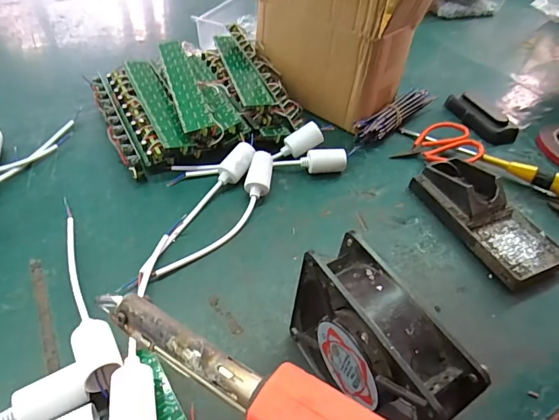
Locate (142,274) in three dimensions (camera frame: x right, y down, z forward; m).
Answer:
(-0.124, 0.058, 0.372)

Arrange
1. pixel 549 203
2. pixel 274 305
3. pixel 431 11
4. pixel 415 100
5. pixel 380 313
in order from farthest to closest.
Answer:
pixel 431 11 → pixel 415 100 → pixel 549 203 → pixel 274 305 → pixel 380 313

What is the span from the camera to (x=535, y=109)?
2.384 ft

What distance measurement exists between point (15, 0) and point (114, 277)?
2.387 ft

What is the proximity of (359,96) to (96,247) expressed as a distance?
1.167 ft

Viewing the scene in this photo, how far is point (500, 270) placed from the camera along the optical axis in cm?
40.8

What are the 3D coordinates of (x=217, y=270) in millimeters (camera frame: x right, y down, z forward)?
(-60, 57, 396)

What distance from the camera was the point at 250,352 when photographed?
13.53 inches

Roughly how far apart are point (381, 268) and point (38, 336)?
27.9cm

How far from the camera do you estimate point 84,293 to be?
0.356 m

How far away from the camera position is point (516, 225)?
45.6 centimetres

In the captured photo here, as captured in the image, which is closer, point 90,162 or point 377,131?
point 90,162

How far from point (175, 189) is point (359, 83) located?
26.1 cm

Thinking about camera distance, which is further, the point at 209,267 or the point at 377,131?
the point at 377,131

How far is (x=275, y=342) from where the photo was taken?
351mm

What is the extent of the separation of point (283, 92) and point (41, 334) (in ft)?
1.275

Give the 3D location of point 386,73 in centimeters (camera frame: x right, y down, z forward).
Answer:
(13.9, -17.9, 52.6)

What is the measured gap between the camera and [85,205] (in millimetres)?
434

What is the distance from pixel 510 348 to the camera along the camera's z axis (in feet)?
1.222

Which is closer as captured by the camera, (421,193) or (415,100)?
(421,193)

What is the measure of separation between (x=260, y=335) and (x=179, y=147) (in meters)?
0.227

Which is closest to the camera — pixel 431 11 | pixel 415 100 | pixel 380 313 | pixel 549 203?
pixel 380 313

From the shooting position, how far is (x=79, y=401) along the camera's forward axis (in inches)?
11.37
